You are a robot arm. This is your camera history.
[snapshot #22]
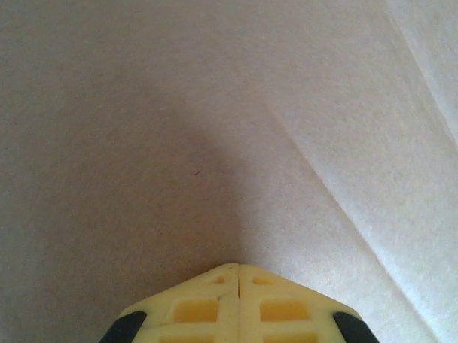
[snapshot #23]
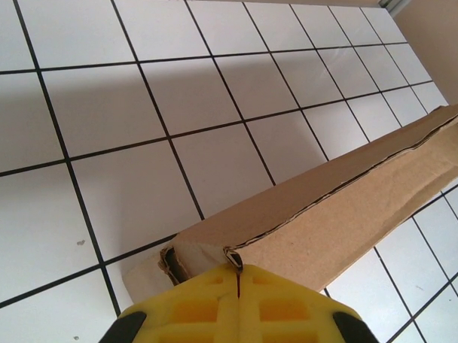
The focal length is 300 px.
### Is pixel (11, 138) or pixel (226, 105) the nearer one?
pixel (11, 138)

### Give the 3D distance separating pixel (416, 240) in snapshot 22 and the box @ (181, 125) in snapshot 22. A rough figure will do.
10 cm

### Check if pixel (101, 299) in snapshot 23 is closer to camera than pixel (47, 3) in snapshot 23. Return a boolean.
true

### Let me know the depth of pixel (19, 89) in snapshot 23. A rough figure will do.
28 cm

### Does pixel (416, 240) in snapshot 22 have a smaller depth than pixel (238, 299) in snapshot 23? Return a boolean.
false

